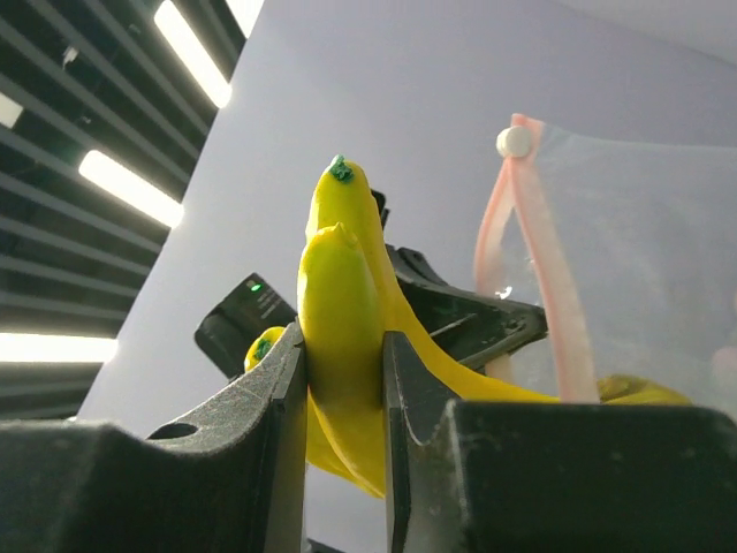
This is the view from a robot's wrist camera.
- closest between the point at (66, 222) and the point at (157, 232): the point at (66, 222)
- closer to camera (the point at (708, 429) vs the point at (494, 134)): the point at (708, 429)
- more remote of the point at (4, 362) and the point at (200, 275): the point at (4, 362)
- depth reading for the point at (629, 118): 29.4 inches
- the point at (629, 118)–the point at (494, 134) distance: 7.9 inches
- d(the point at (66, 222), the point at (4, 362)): 27.6 inches
